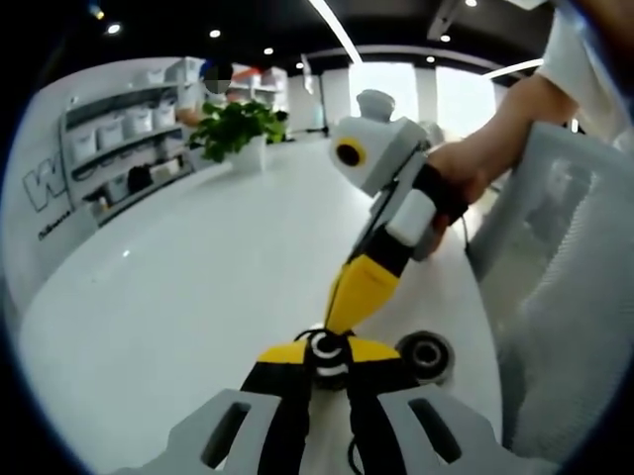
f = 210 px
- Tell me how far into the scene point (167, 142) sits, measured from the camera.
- 1.924 metres
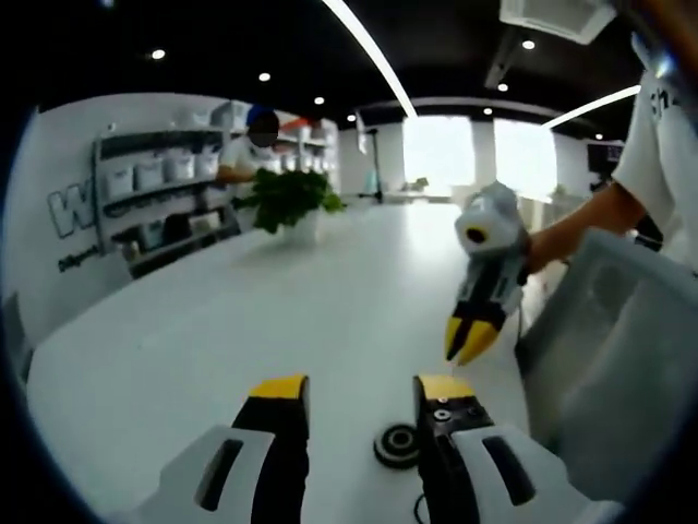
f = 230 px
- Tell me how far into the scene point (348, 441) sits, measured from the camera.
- 0.167 metres
